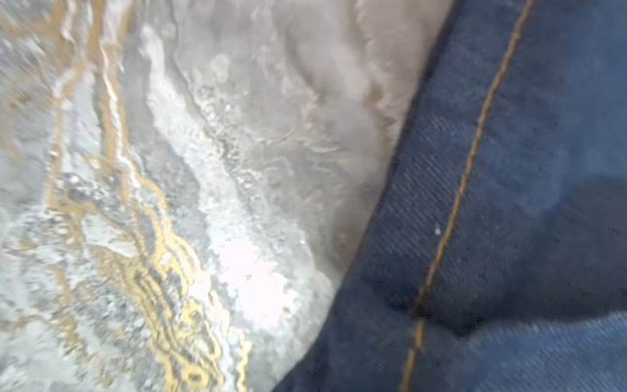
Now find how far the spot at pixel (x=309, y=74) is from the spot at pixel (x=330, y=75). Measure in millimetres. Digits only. 6
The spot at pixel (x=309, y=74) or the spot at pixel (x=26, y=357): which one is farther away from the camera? spot at pixel (x=26, y=357)
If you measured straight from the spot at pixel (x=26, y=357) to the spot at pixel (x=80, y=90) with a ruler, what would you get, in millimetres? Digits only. 79
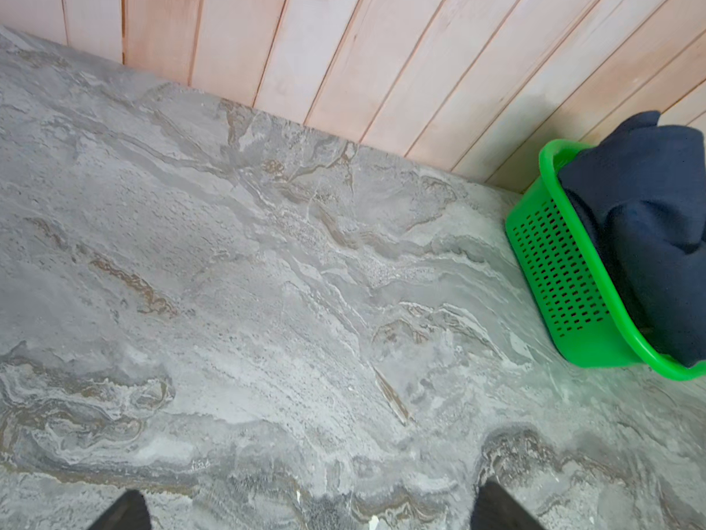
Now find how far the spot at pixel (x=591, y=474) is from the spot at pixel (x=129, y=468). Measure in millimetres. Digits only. 432
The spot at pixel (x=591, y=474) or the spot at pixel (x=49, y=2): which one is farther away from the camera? spot at pixel (x=591, y=474)
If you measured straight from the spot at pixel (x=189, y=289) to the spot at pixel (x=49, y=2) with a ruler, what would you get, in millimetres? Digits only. 279
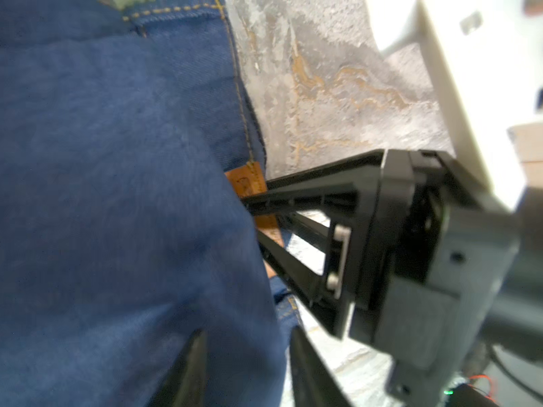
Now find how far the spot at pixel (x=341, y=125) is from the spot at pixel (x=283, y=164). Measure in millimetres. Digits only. 60
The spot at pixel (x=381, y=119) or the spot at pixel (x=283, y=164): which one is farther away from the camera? spot at pixel (x=381, y=119)
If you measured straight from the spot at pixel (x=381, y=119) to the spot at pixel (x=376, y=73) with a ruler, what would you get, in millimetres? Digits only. 35
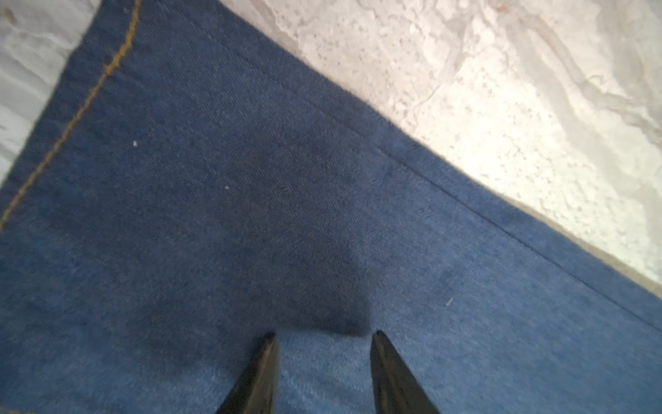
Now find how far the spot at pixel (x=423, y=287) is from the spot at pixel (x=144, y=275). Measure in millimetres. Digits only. 116
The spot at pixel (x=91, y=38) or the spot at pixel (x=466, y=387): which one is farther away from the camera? spot at pixel (x=466, y=387)
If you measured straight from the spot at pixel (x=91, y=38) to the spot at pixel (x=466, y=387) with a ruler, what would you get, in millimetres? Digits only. 207
